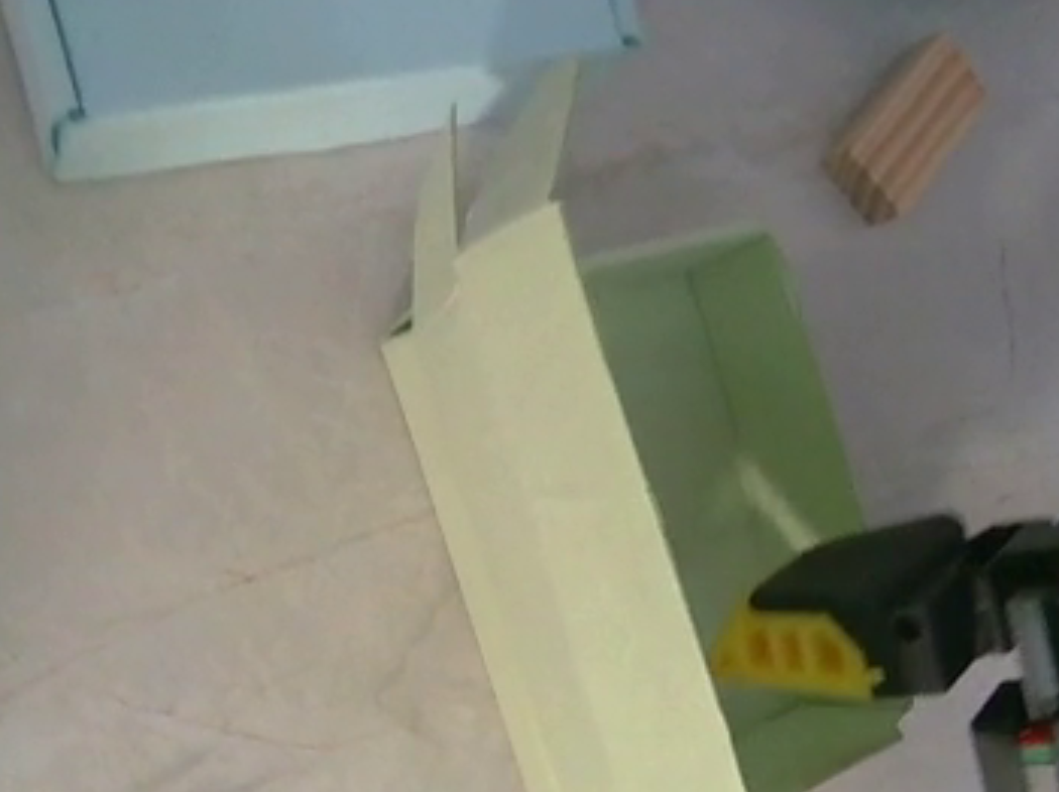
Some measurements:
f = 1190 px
Does the small wooden block at pixel (x=881, y=161) have to shift right or left so it's in the horizontal middle of the photo? Left.
Is the small wooden block at pixel (x=881, y=161) over 2 cm across? Yes.
